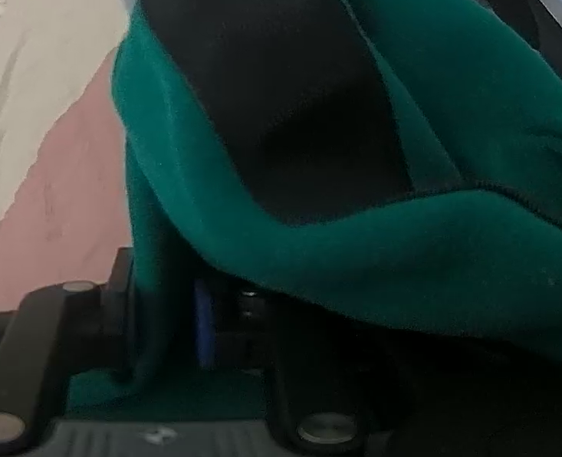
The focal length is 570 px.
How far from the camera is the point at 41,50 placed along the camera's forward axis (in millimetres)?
377

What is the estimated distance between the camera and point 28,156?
1.180 feet

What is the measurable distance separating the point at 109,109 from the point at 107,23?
6.3cm

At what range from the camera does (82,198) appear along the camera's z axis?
1.009ft

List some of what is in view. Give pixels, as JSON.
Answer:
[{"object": "black panel", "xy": [270, 54]}]

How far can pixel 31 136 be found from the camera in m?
0.361

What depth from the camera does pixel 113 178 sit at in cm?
29.2

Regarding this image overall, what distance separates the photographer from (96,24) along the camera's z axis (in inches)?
13.20

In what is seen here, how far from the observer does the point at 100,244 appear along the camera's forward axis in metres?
0.287

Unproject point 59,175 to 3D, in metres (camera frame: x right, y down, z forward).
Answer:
(-0.135, -0.030, 0.329)

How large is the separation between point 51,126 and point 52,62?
0.054 metres

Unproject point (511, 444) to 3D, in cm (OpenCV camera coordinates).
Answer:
(2.7, 2.6, 5.9)

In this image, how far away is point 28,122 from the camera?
369mm
